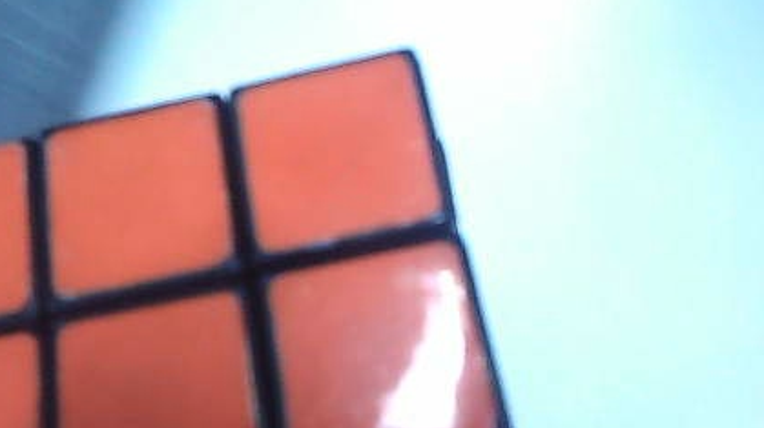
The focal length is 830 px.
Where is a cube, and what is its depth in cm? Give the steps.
Location: (155, 381)
Edges: (58, 422), (254, 391)
Apparent span = √((254 - 58)² + (422 - 391)²) = 198 px
Physical span ≈ 1.8 cm
Distance = focal length × physical span / apparent span = 830 × 1.8 / 198 = 7.5 cm
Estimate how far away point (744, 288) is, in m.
0.301
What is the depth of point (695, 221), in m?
0.304
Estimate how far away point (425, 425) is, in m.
0.075
